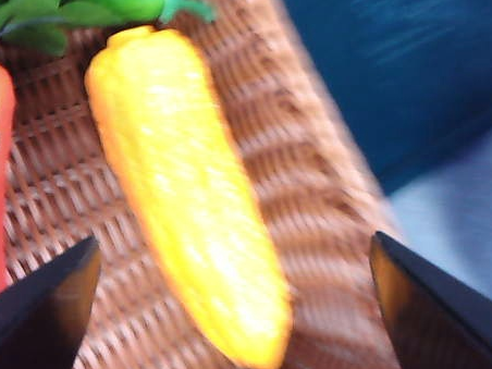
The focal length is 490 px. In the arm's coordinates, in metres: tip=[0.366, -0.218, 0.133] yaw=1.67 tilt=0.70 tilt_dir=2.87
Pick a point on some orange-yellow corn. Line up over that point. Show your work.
Orange-yellow corn: pixel (191, 206)
Going straight down, the gripper lands at: (191, 255)
Gap right in the image ≈ -0.001 m
Gap up in the image ≈ 0.017 m
Image right, in the arm's axes = (cos(yaw), sin(yaw)) = (cos(1.67), sin(1.67)) = (-0.099, 0.995)
Image up, in the arm's axes = (-sin(yaw), cos(yaw)) = (-0.995, -0.099)
Move = gap right × image right + gap up × image up = -0.001 × (-0.099, 0.995) + 0.017 × (-0.995, -0.099) = (-0.017, -0.003) m
Goal = tip + move = (0.366, -0.218) + (-0.017, -0.003) = (0.349, -0.221) m
Distance to move = √((-0.017)² + (-0.003)²) = 0.017 m
Lined up to begin with (within 0.02 m)? 0.017 < 0.02, so yes
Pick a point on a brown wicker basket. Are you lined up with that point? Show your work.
Brown wicker basket: pixel (305, 162)
Going straight down, the gripper lands at: (191, 255)
Gap right in the image ≈ 0.045 m
Gap up in the image ≈ 0.037 m
Image right, in the arm's axes = (cos(yaw), sin(yaw)) = (cos(1.67), sin(1.67)) = (-0.099, 0.995)
Image up, in the arm's axes = (-sin(yaw), cos(yaw)) = (-0.995, -0.099)
Move = gap right × image right + gap up × image up = 0.045 × (-0.099, 0.995) + 0.037 × (-0.995, -0.099) = (-0.041, 0.041) m
Goal = tip + move = (0.366, -0.218) + (-0.041, 0.041) = (0.325, -0.177) m
Distance to move = √((-0.041)² + 0.041²) = 0.058 m
Lined up (within 0.02 m)? 0.058 ≥ 0.02, so no
